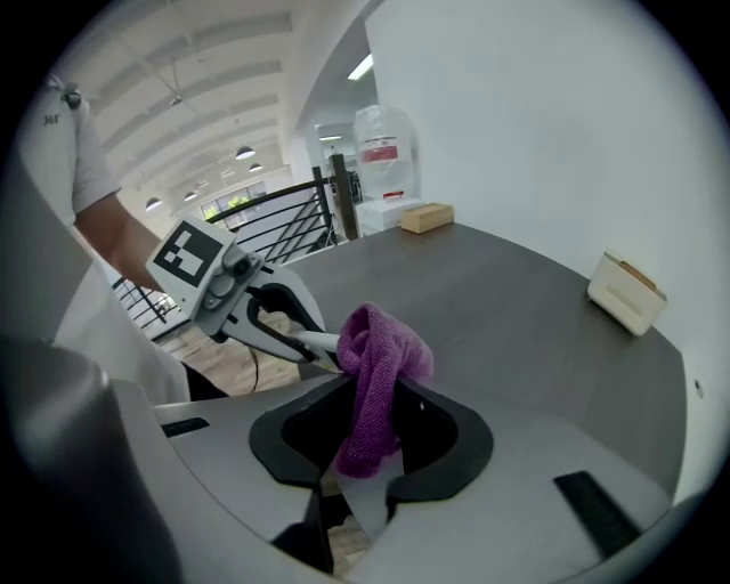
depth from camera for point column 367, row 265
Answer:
54.3 cm
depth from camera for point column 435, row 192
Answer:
78.0 cm
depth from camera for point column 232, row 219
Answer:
198.2 cm
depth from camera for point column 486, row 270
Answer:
43.7 cm
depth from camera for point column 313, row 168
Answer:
277.8 cm
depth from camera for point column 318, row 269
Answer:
56.6 cm
